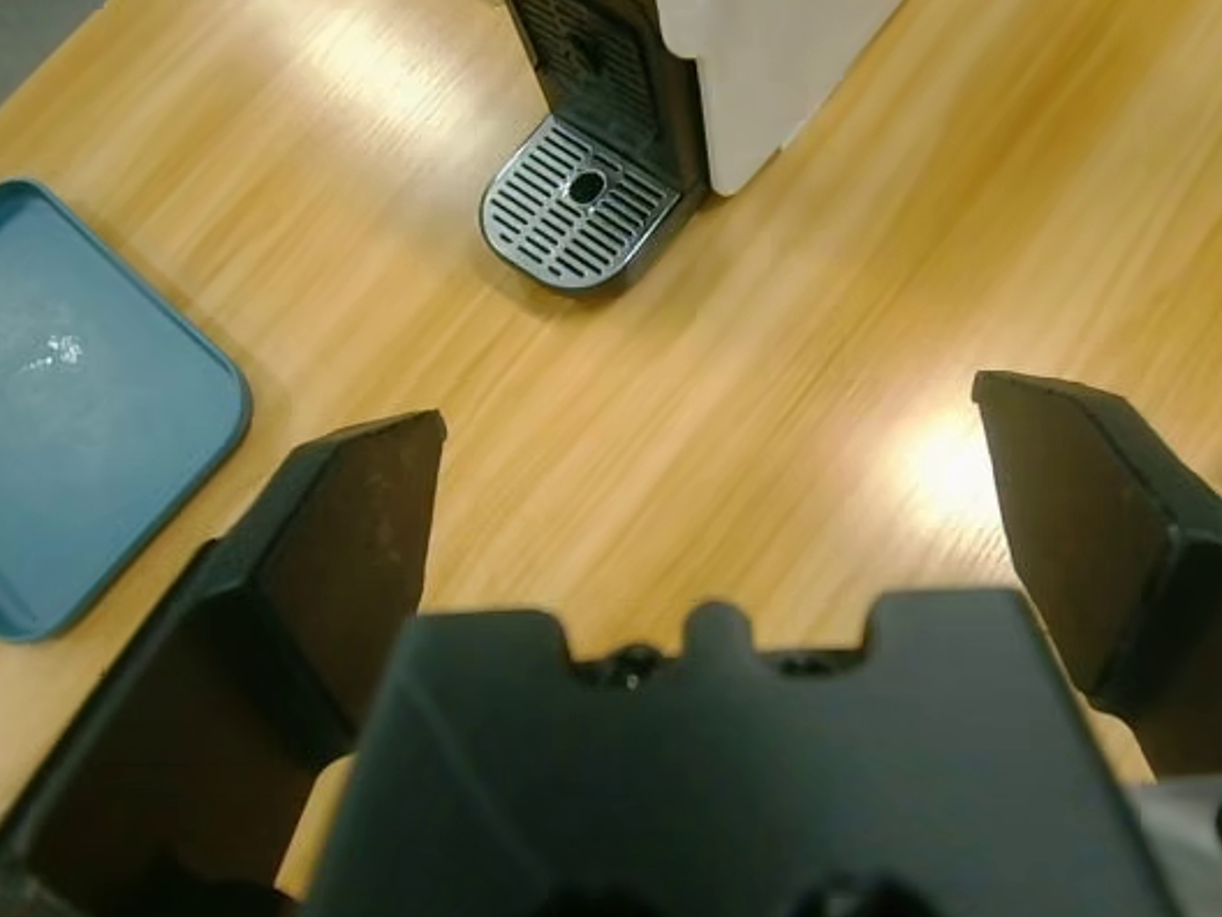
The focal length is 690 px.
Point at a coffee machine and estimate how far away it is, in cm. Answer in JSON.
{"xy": [693, 1], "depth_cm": 22.8}
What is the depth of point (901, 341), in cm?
33.0
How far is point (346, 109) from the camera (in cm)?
38.6
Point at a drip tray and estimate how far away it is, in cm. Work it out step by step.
Location: (570, 214)
Opposite edges: (534, 276), (613, 150)
Span in pixels = √((613 − 534)² + (276 − 150)²) = 149 px
Actual span ≈ 7.5 cm
Distance from the camera = focal length × actual span / span in pixels = 690 × 7.5 / 149 = 34.7 cm
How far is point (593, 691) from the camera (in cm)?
5.3
